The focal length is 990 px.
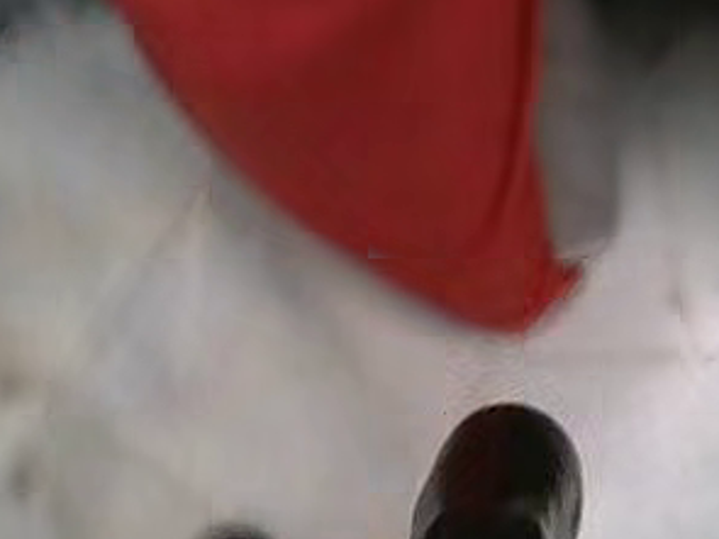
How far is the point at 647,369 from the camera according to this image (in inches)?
24.89

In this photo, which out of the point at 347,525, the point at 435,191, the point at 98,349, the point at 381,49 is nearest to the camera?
the point at 381,49

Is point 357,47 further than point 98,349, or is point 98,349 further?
point 98,349

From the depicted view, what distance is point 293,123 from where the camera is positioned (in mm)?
519

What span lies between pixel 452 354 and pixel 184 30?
0.288 m

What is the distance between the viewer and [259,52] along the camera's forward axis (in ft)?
1.574

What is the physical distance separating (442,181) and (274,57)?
110 millimetres

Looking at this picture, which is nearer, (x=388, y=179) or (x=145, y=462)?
(x=388, y=179)

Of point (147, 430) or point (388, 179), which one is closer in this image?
point (388, 179)

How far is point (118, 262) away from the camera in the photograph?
80.9 centimetres

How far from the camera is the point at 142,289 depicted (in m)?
0.791

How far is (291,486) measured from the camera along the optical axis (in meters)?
0.697

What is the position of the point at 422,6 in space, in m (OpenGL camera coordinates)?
(0.027, 0.109, -0.424)

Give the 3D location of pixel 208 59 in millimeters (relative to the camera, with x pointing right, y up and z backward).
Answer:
(-71, 100, -510)

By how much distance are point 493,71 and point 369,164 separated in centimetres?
9.3

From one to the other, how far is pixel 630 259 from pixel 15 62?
1.831 ft

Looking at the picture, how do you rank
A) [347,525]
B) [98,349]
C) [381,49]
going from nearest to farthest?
[381,49], [347,525], [98,349]

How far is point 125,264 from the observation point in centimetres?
80.5

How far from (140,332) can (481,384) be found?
26.9cm

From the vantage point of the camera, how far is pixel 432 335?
69.5cm

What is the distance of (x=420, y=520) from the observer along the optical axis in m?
0.084

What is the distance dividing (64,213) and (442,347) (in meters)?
0.342

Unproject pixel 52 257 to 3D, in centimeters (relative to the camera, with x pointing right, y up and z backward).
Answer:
(-23.8, 0.7, -83.4)
